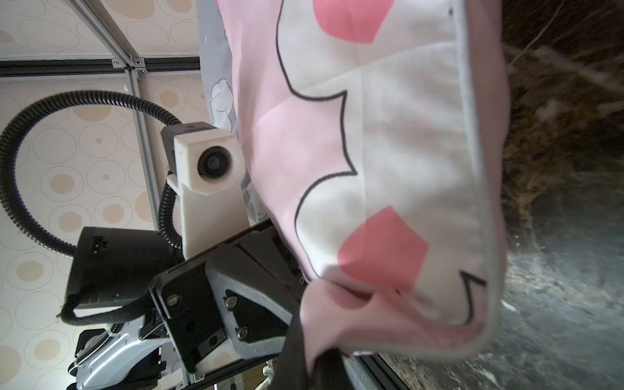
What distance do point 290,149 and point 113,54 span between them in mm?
848

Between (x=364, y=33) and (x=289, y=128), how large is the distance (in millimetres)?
48

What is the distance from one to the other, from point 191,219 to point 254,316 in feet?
0.243

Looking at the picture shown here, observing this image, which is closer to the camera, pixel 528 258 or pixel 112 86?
pixel 528 258

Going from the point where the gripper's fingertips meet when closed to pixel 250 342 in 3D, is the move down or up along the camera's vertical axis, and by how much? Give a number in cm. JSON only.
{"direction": "down", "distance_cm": 3.5}

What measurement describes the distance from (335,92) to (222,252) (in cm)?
11.4

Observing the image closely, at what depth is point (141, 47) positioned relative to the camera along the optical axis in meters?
0.668

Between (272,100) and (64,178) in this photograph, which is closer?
(272,100)

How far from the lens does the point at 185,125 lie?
0.135 meters

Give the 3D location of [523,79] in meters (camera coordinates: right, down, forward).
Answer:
(0.103, -0.052, 0.106)

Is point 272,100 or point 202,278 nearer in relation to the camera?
point 272,100

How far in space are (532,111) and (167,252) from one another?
0.269 meters

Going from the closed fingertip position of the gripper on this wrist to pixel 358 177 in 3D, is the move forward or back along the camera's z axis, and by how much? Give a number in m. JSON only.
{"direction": "back", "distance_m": 0.018}

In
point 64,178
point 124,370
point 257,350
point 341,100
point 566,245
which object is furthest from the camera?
point 64,178

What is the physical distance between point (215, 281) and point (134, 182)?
77.6cm

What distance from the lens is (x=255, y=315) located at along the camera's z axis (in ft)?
0.474

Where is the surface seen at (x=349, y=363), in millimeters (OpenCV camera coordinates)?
(75, 300, 415)

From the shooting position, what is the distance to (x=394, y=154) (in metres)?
0.068

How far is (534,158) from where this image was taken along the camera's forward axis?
0.351ft

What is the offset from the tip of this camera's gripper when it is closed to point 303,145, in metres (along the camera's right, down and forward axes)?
(-0.004, -0.071, 0.003)

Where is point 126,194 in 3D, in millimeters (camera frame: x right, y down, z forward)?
(-594, 1, 704)

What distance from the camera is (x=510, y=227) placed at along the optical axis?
12.3cm

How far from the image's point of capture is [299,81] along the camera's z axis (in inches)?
3.69

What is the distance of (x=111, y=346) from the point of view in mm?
290

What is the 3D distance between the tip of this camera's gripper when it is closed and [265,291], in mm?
30

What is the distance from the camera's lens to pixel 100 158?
684 millimetres

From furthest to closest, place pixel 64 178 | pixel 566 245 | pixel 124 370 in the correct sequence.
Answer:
pixel 64 178 → pixel 124 370 → pixel 566 245
